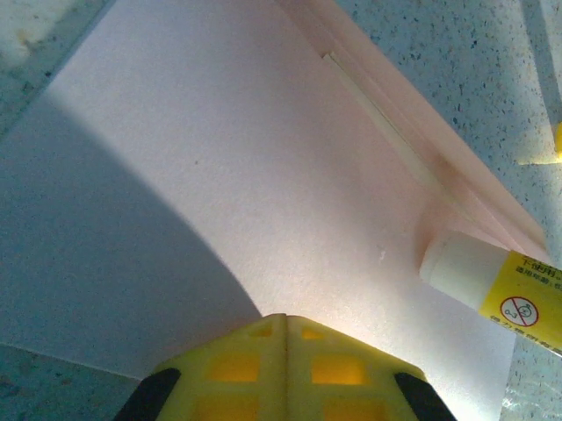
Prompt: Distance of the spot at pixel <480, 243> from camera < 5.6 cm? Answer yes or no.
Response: No.

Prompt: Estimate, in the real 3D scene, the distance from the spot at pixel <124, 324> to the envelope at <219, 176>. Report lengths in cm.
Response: That's roughly 4 cm.

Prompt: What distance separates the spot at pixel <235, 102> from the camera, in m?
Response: It's about 0.09 m away.

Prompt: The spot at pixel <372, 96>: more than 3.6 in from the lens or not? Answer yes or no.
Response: Yes.

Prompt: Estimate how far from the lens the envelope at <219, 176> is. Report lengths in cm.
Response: 9 cm from the camera.

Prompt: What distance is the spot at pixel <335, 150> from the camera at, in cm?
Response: About 11 cm from the camera.

